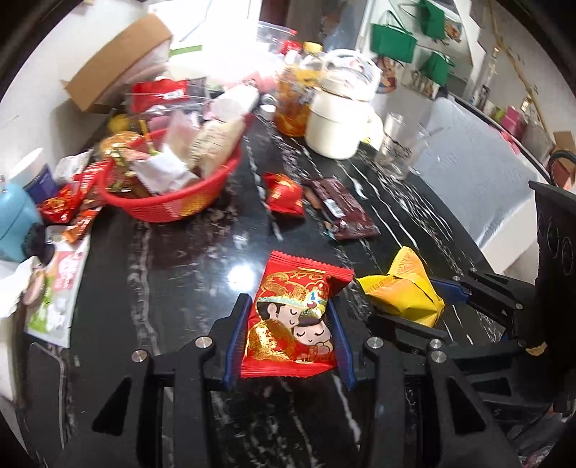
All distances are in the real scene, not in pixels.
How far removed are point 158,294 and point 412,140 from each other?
0.415 m

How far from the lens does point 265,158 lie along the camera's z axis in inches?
13.27

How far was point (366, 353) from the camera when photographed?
7.2 centimetres

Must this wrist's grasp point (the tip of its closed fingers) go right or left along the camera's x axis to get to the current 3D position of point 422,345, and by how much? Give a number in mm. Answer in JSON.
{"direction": "right", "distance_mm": 73}

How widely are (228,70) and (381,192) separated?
51.8 centimetres

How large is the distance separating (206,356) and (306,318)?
0.167 ft

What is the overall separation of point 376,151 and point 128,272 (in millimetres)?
502

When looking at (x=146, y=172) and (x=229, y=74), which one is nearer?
(x=146, y=172)

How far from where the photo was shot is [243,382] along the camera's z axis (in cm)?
14.2

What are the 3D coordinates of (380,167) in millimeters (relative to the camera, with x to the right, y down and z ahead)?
(177, -142, 373)

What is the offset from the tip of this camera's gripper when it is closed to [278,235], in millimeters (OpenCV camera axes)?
(-9, -43, 108)

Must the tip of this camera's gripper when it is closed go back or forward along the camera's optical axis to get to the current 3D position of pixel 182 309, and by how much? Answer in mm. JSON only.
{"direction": "forward", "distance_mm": 40}

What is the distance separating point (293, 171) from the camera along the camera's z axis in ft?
1.062

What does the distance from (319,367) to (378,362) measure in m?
0.035

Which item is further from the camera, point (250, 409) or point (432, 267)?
point (432, 267)

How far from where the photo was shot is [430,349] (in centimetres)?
8.6

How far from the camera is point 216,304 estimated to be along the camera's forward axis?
0.588 ft

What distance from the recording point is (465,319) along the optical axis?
200 mm

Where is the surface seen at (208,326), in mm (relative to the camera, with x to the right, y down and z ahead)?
(-65, 69, 166)

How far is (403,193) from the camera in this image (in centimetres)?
34.2

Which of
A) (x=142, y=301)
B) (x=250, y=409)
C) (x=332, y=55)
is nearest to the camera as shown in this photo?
(x=250, y=409)

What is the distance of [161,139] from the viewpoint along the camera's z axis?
0.260 metres

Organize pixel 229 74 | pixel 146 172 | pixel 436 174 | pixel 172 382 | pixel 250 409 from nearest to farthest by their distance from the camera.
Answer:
pixel 172 382
pixel 250 409
pixel 146 172
pixel 229 74
pixel 436 174

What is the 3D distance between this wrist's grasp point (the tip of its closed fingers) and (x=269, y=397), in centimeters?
8.3

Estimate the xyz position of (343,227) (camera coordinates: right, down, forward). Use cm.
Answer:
(6.3, -1.8, 23.9)

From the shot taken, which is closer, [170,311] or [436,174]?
[170,311]

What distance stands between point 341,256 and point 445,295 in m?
0.120
